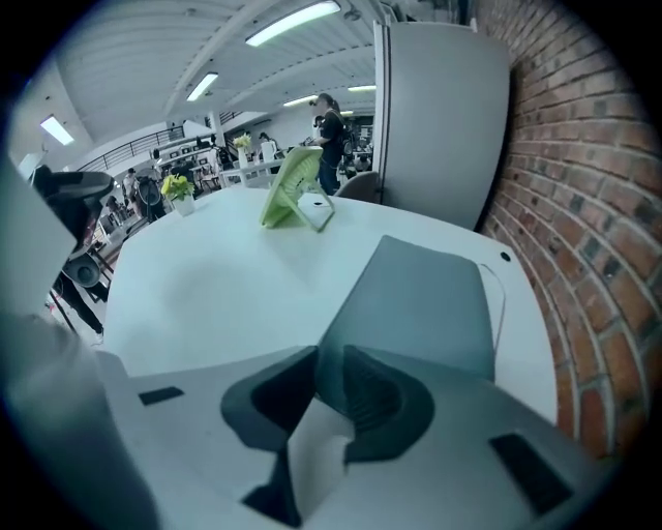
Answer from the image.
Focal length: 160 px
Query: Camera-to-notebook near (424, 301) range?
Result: ~140 millimetres.
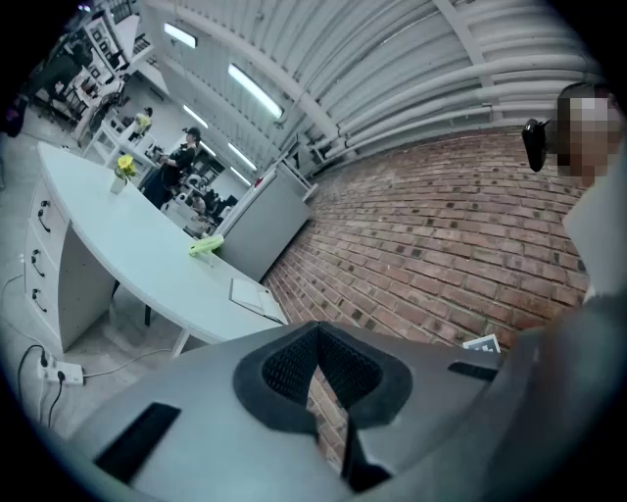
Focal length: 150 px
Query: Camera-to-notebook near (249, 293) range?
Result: ~633 millimetres.
